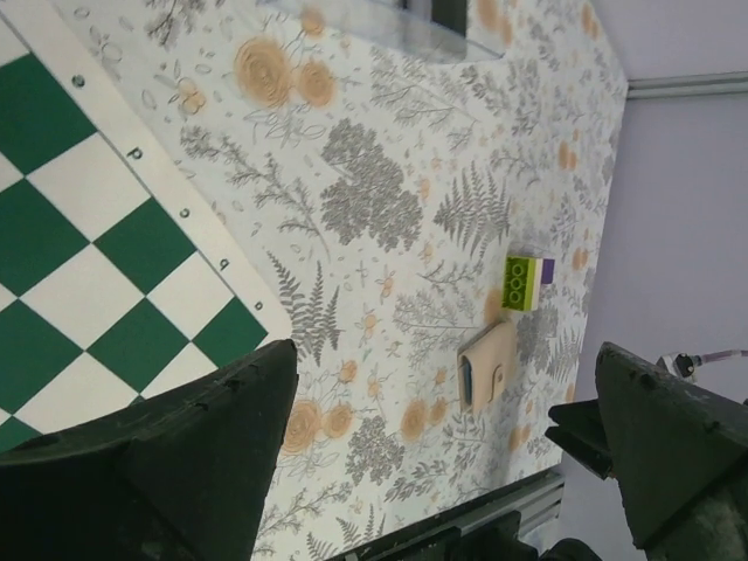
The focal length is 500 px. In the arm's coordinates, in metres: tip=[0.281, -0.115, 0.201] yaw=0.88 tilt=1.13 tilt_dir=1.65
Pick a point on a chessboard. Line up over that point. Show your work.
Chessboard: pixel (103, 312)
Spot straight below the gripper: (127, 282)
Gap right in the image ≈ -0.013 m
Gap up in the image ≈ -0.013 m
Image right, in the arm's axes = (cos(yaw), sin(yaw)) = (cos(0.88), sin(0.88)) = (0.637, 0.771)
Image up, in the arm's axes = (-sin(yaw), cos(yaw)) = (-0.771, 0.637)
Move = gap right · image right + gap up · image up = -0.013 · (0.637, 0.771) + (-0.013) · (-0.771, 0.637) = (0.002, -0.018) m
Target = tip + move = (0.281, -0.115) + (0.002, -0.018) = (0.283, -0.133) m
Distance to move = √(0.002² + (-0.018)²) = 0.018 m
Lined up already (within 0.02 m)? 0.018 < 0.02, so yes
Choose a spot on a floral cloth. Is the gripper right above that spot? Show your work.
Floral cloth: pixel (385, 166)
Spot straight below the gripper: (127, 282)
Gap right in the image ≈ 0.201 m
Gap up in the image ≈ 0.063 m
Image right, in the arm's axes = (cos(yaw), sin(yaw)) = (cos(0.88), sin(0.88)) = (0.637, 0.771)
Image up, in the arm's axes = (-sin(yaw), cos(yaw)) = (-0.771, 0.637)
Move = gap right · image right + gap up · image up = 0.201 · (0.637, 0.771) + 0.063 · (-0.771, 0.637) = (0.079, 0.195) m
Target = tip + move = (0.281, -0.115) + (0.079, 0.195) = (0.360, 0.080) m
Distance to move = √(0.079² + 0.195²) = 0.210 m
Lined up (within 0.02 m)? 0.210 ≥ 0.02, so no
